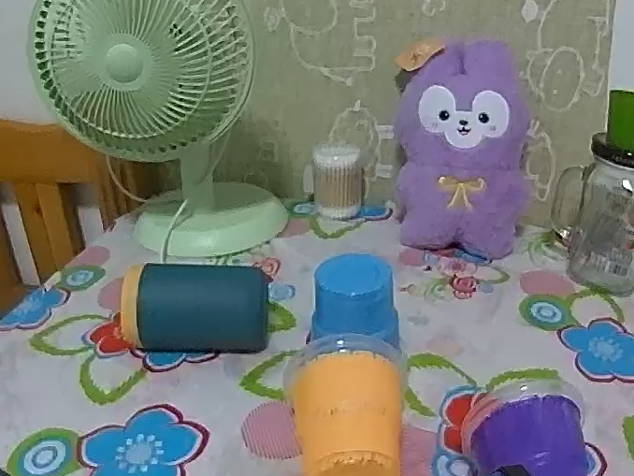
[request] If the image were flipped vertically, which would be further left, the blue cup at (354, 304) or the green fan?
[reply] the green fan
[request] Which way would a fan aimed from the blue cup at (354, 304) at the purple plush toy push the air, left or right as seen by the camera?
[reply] right
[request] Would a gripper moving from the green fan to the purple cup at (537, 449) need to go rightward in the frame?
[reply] yes
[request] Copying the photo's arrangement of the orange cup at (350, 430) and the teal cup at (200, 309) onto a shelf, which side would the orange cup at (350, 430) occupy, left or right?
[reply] right
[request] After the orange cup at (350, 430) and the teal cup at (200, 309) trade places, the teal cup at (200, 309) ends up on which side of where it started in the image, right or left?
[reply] right
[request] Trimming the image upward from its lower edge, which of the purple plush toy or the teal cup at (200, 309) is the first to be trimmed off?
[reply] the teal cup
